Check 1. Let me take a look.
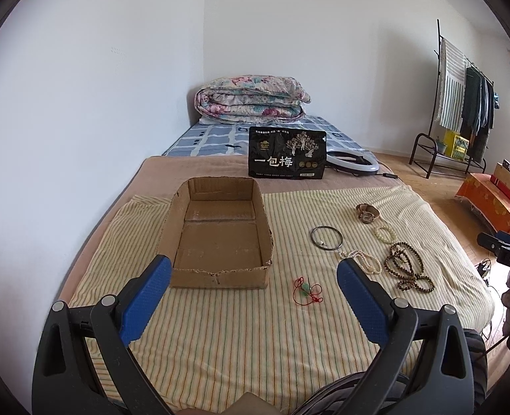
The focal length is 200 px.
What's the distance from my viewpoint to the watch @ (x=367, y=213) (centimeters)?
44 cm
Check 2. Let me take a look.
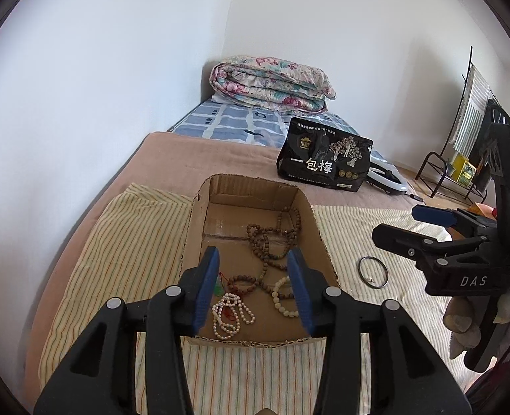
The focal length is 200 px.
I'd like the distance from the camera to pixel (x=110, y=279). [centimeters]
22 cm
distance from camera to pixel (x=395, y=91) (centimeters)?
134 cm
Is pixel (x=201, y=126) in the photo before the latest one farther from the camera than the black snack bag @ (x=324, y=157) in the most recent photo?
yes
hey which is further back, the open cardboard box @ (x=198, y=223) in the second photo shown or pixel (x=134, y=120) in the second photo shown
pixel (x=134, y=120) in the second photo shown
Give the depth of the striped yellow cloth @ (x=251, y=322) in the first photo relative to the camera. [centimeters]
26 cm
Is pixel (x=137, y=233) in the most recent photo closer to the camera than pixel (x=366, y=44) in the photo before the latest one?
yes
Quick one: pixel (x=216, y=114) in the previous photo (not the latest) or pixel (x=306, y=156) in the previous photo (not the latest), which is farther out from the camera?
pixel (x=216, y=114) in the previous photo (not the latest)
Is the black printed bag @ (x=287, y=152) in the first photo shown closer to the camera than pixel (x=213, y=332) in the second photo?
no
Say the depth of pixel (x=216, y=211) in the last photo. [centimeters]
36 cm
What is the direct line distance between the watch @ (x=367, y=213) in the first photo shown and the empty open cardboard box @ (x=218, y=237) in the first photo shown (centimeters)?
35 cm
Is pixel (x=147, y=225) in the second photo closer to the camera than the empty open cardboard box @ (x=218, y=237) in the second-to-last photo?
yes
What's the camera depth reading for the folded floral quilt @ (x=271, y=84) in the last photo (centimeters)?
102 cm
